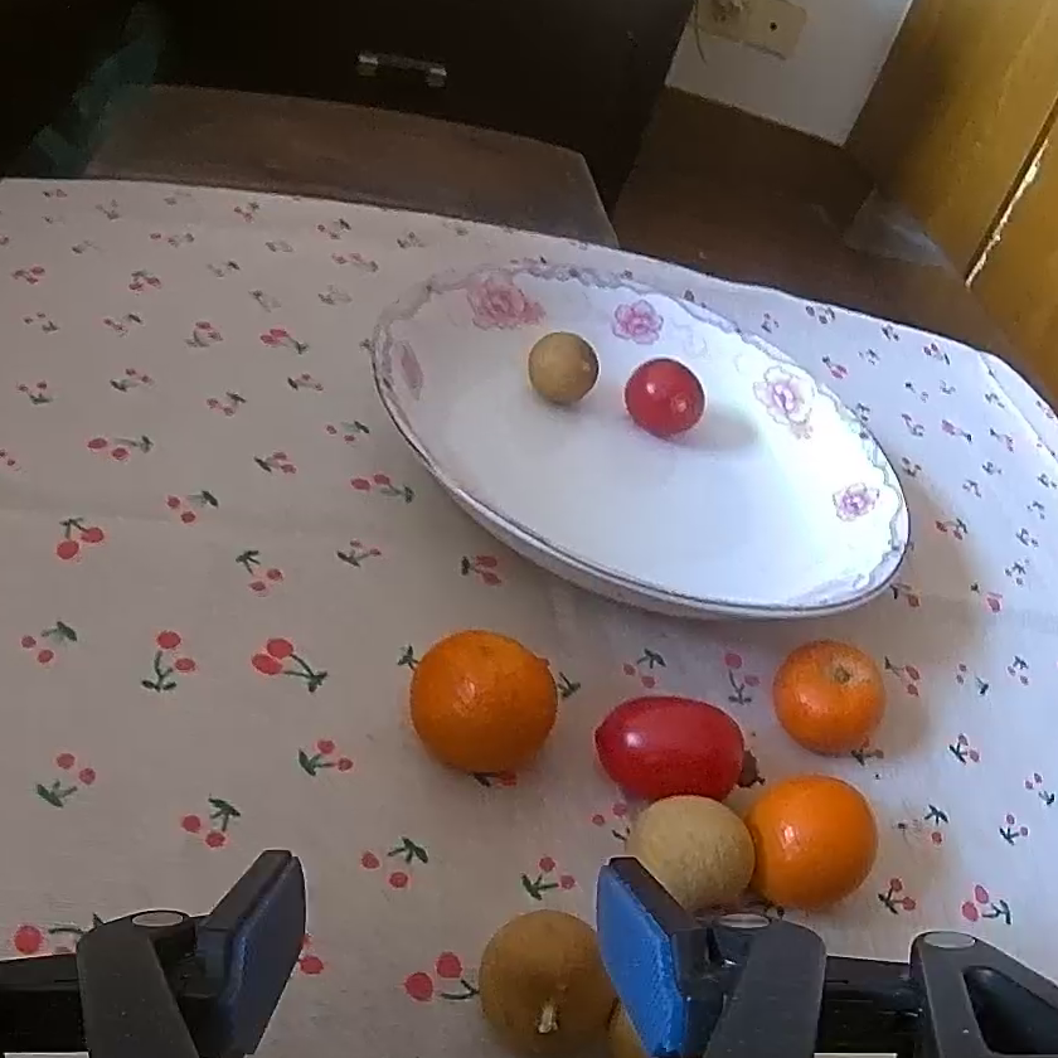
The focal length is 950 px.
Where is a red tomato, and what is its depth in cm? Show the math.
Location: (665, 402)
Edges: (646, 362), (681, 432)
Size in pixels = sqrt((681 - 646)**2 + (432 - 362)**2) = 78 px
Real size ~ 2.8 cm
Depth = focal length * real size / size in pixels = 950 * 2.8 / 78 = 34.1 cm
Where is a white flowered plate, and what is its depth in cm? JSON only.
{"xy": [771, 510], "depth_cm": 32.1}
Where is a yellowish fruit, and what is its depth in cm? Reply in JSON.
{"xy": [694, 845], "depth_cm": 20.3}
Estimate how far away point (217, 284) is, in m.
0.351
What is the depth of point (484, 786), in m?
0.228
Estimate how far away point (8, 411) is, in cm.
26.8
